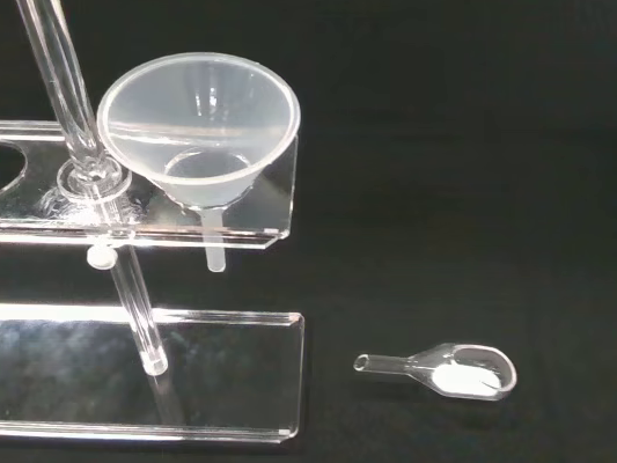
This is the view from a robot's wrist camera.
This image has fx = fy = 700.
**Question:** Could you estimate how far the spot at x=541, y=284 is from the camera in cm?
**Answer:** 53.5 centimeters.

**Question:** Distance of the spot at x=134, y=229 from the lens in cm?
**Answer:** 32.9 centimeters.

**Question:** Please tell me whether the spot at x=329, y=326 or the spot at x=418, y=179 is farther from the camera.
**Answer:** The spot at x=418, y=179.

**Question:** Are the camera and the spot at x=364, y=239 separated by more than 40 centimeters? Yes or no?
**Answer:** Yes.

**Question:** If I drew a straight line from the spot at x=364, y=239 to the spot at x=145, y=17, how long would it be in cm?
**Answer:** 39.2 centimeters.

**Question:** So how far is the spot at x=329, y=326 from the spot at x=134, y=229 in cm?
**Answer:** 21.5 centimeters.

